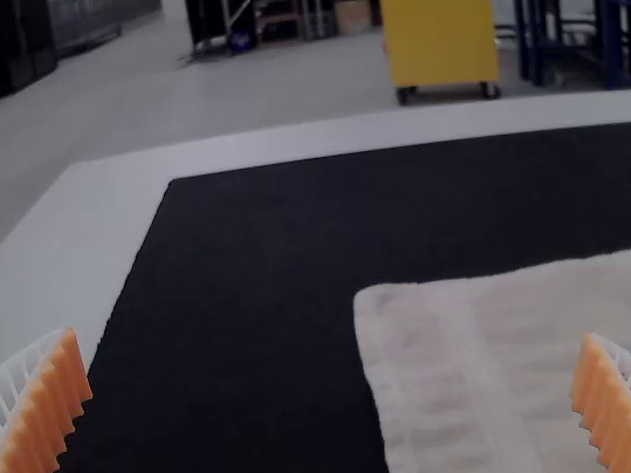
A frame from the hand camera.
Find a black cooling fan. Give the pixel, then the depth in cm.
not in this picture
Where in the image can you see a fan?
not in frame
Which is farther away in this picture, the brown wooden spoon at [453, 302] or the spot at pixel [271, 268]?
not in frame
